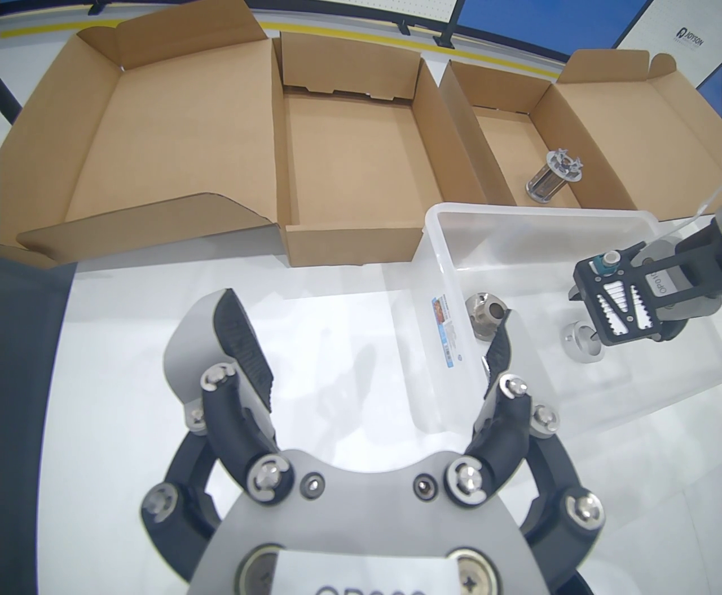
Between the ribbed metal cylinder near [555, 175] and the flanged metal bushing near [484, 315], the one that lies farther from the camera is the ribbed metal cylinder.
The nearer to the camera, of point [140, 482] and point [289, 217], is point [140, 482].
Looking through the camera, point [70, 384] is about 21.7 cm away.
Relative to the camera, point [339, 107] is deeper than point [264, 96] by 10.7 cm.
The estimated depth of point [410, 270] from the camera is 31.0 cm.
